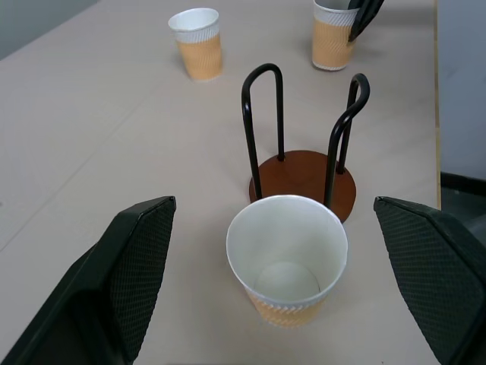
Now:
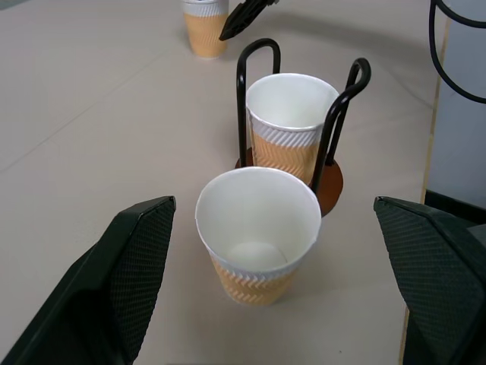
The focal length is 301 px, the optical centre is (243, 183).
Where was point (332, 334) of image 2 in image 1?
[371, 345]
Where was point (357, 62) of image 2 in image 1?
[355, 78]
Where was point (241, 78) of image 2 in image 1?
[246, 107]
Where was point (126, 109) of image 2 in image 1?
[135, 144]
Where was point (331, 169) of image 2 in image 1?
[343, 178]
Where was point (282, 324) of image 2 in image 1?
[321, 341]
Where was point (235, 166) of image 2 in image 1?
[250, 186]
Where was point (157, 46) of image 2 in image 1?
[155, 74]
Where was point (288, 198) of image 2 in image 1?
[311, 221]
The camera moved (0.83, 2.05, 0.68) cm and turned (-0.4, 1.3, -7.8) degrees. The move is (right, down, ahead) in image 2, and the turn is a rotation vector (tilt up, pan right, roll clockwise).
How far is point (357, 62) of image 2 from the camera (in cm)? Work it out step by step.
Match in image 1: (355, 78)
Lens distortion: small
Without the rotation = (355, 78) rotated by (0.4, -1.3, 7.8) degrees = (361, 92)
Disparity in y = 92 - 62 = 30 px
Pixels from centre = 92 - 183 = -91 px
Depth = (focal length * move down - pixels from centre * move ahead) / disparity = (301 * 2.05 - (-91) * 0.68) / 30 = (617.05 - (-61.88)) / 30 = 678.93 / 30 = 22.6 cm
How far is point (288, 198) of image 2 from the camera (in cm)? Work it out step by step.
Match in image 1: (311, 221)
Lens distortion: small
Without the rotation = (311, 221) rotated by (0.4, -1.3, 7.8) degrees = (298, 227)
Disparity in y = 227 - 198 = 29 px
Pixels from centre = 227 - 183 = 44 px
Depth = (focal length * move down - pixels from centre * move ahead) / disparity = (301 * 2.05 - 44 * 0.68) / 29 = (617.05 - 29.92) / 29 = 587.13 / 29 = 20.2 cm
